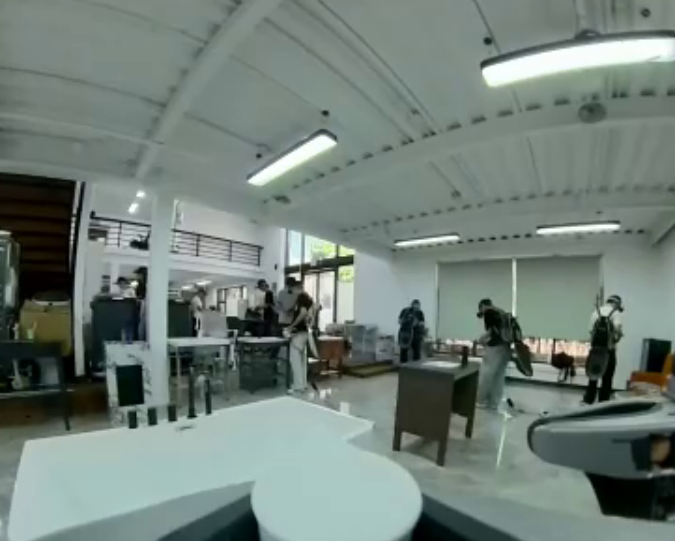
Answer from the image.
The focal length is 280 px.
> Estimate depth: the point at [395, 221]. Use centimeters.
518.0
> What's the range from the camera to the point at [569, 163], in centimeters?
268.2
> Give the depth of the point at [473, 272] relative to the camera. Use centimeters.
589.3
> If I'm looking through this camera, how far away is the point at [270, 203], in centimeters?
436.7
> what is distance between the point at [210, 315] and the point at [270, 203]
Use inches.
77.9
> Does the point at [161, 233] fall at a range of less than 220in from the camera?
Yes.
